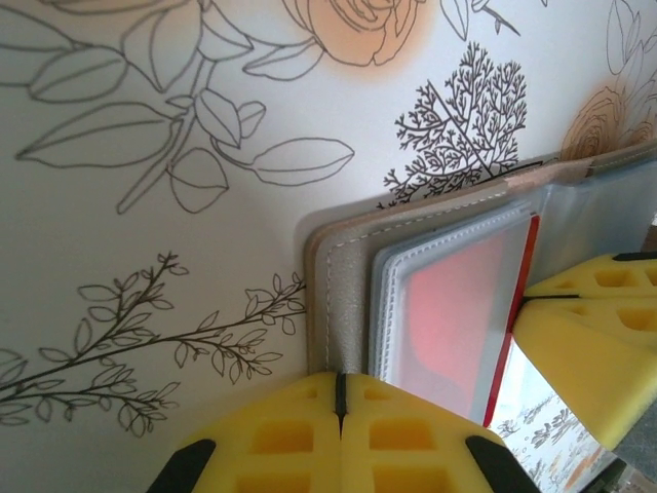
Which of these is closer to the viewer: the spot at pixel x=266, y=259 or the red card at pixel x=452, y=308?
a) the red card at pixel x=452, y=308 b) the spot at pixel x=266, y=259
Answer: b) the spot at pixel x=266, y=259
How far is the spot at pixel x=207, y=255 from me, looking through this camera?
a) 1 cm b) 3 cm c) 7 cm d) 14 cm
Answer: c) 7 cm
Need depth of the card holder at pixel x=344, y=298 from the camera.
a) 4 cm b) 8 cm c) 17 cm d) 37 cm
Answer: b) 8 cm
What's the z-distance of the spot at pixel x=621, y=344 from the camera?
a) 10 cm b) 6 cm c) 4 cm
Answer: a) 10 cm
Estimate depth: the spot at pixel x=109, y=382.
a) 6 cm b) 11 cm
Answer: a) 6 cm
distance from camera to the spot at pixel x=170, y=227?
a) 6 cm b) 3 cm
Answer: a) 6 cm
